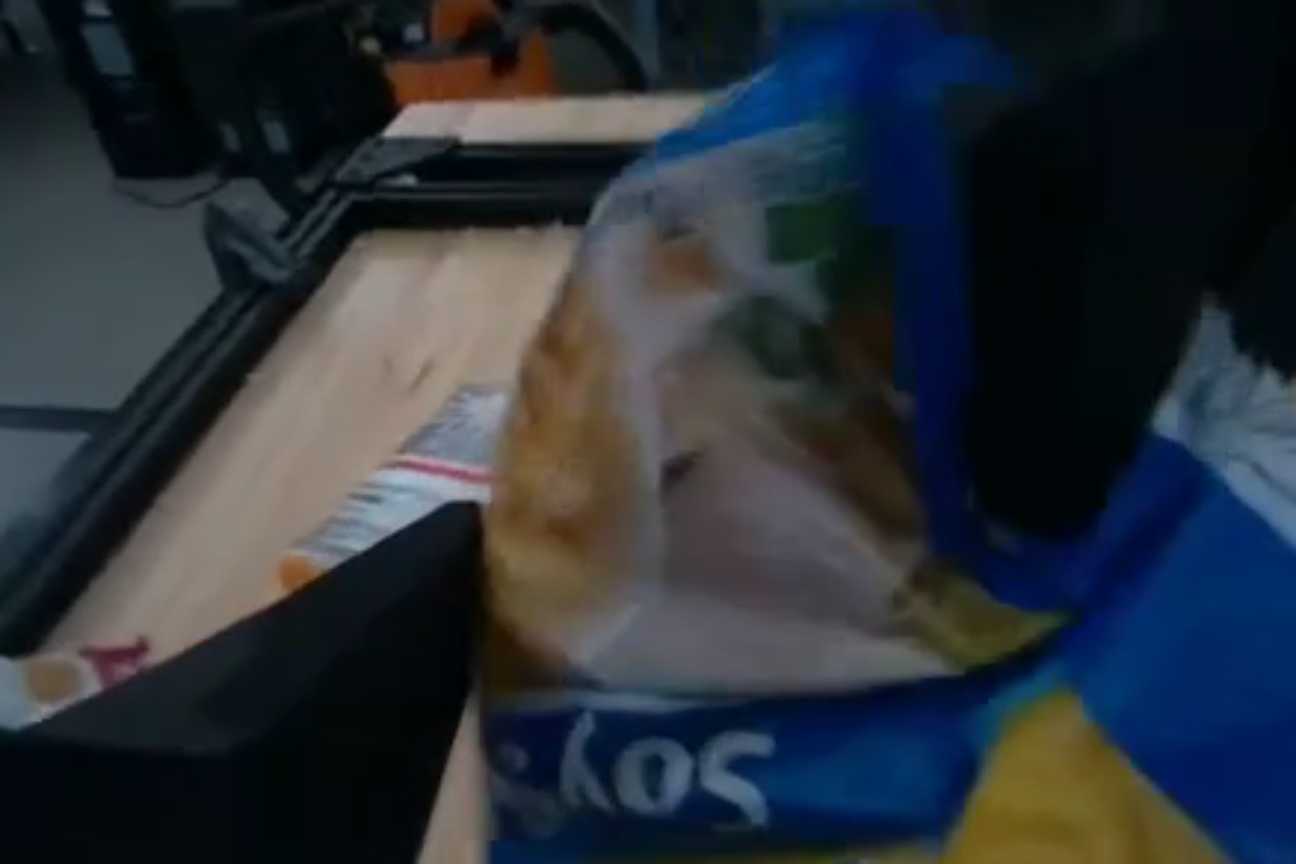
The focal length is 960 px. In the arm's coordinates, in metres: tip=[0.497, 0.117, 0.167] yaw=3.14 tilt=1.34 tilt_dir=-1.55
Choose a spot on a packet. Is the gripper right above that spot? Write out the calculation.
Packet: at (835, 498)
Spot straight below the gripper: (753, 555)
Gap right in the image ~ 0.007 m
Gap up in the image ~ -0.015 m (measured in the arm's xy plane; from this camera angle, the point appears above the landing spot)
Image right, in the arm's axes = (cos(yaw), sin(yaw)) = (cos(3.14), sin(3.14)) = (-1.000, 0.002)
Image up, in the arm's axes = (-sin(yaw), cos(yaw)) = (-0.002, -1.000)
Move = gap right * image right + gap up * image up = 0.007 * (-1.000, 0.002) + (-0.015) * (-0.002, -1.000) = (-0.007, 0.015) m
Target = tip + move = (0.497, 0.117) + (-0.007, 0.015) = (0.490, 0.132) m
Distance to move = sqrt((-0.007)**2 + 0.015**2) = 0.017 m
Lined up (within 0.02 m)? 0.017 < 0.02, so yes
